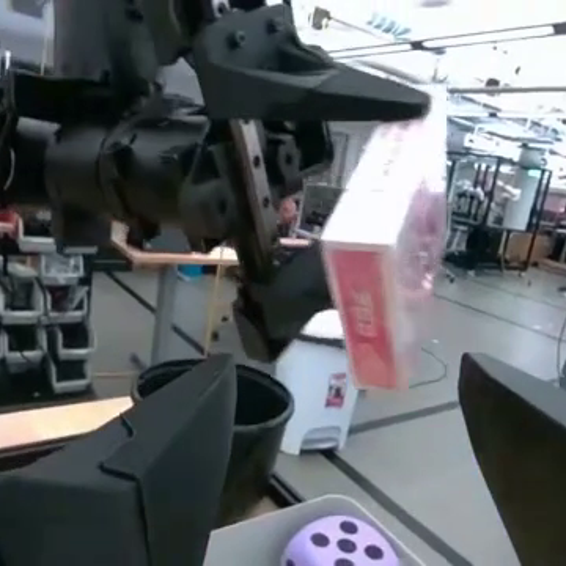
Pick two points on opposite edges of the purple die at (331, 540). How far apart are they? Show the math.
Physical span ≈ 8.6 cm
Edges: (290, 540), (387, 540)
Span in pixels = 387 - 290 = 97 px
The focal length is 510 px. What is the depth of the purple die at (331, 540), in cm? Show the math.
Depth = focal length × physical span / span in pixels = 510 × 8.6 / 97 = 45.2 cm
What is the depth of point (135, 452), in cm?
6.3
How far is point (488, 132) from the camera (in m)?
5.386
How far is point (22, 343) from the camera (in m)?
1.973
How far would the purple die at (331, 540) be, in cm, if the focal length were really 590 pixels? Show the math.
Depth = focal length × physical span / span in pixels = 590 × 8.6 / 97 = 52.3 cm
